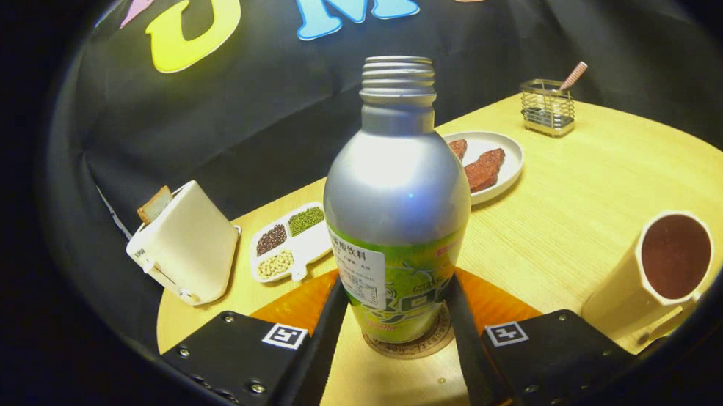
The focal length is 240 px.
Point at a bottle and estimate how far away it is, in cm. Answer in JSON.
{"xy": [396, 197], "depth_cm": 7.7}
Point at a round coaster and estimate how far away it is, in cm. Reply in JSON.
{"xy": [411, 349], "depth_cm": 13.7}
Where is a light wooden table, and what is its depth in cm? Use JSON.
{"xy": [581, 212], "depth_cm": 20.5}
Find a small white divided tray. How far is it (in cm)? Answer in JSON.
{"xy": [291, 244], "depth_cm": 30.5}
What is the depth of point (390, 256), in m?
0.08
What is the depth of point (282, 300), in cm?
9.5
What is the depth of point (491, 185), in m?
0.28
